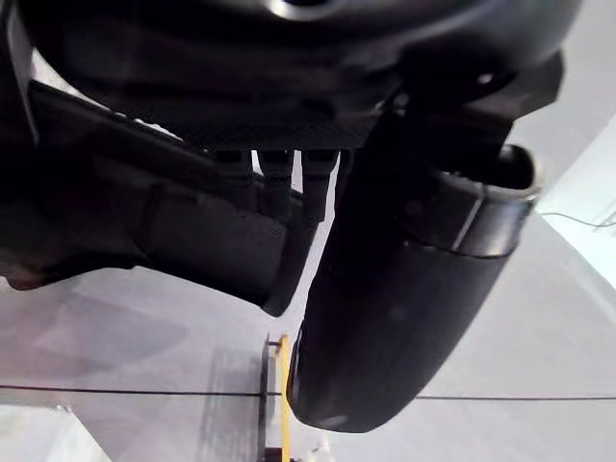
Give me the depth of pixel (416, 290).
~2.2 in

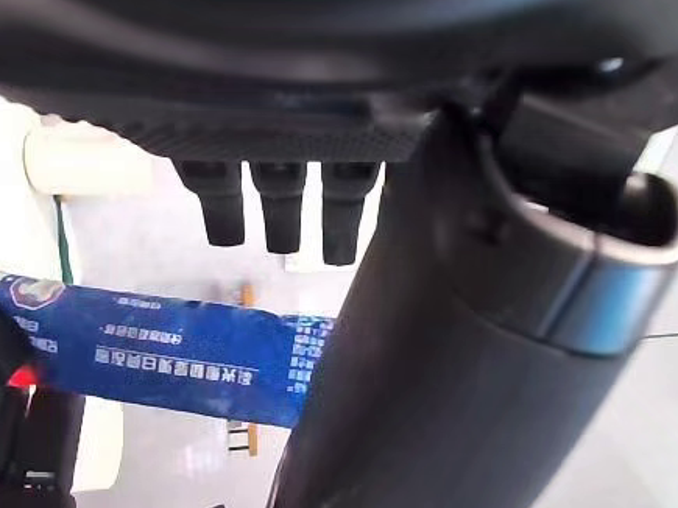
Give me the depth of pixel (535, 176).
~2.1 in

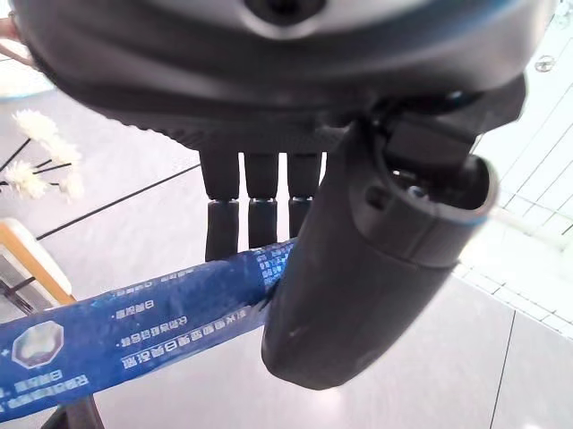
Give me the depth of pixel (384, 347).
~2.8 in

